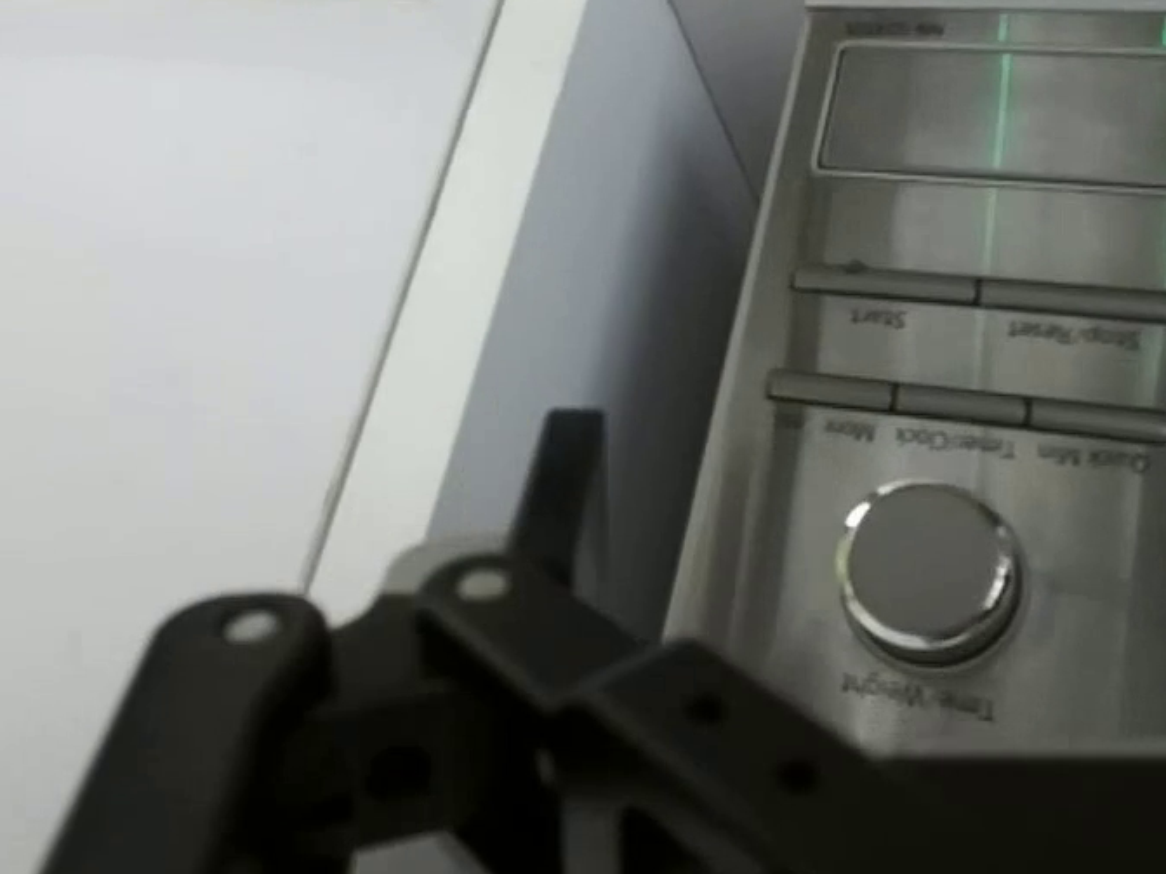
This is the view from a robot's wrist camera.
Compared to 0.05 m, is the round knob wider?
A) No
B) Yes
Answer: A
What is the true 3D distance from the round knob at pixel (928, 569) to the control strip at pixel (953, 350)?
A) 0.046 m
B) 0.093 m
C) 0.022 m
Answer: A
